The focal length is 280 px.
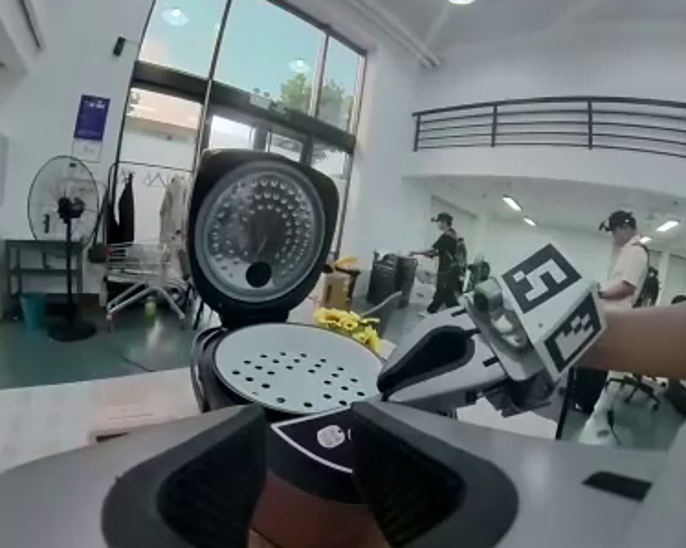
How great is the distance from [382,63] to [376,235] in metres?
3.10

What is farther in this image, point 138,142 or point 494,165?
point 494,165

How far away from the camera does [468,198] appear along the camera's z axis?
5.87 meters

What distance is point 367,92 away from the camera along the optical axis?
4.27 metres

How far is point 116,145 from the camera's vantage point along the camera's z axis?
207.0cm

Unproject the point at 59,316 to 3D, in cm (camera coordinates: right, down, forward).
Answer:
(-255.3, 40.3, 175.0)

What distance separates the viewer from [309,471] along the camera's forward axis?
18.6 cm

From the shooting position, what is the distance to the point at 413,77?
475.4cm

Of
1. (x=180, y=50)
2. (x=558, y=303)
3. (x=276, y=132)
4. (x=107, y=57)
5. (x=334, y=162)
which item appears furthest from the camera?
(x=334, y=162)

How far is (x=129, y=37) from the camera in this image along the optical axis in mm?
1799

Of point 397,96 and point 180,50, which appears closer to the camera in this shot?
point 180,50

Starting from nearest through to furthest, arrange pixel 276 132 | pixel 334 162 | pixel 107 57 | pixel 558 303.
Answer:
pixel 558 303
pixel 107 57
pixel 276 132
pixel 334 162

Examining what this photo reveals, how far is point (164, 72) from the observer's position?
2.29 meters

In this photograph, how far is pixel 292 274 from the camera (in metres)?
0.47

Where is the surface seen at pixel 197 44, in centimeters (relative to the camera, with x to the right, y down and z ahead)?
(-167.2, -280.1, 247.2)

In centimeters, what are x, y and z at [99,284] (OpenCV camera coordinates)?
(-250.9, 12.4, 224.3)

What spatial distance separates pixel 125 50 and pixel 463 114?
5.03m

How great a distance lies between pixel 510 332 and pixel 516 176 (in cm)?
472.5

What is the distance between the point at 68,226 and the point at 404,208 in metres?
5.21

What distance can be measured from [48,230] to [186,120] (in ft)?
6.36

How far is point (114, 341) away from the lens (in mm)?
1778

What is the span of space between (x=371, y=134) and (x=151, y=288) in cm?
404.3

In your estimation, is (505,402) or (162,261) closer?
(505,402)
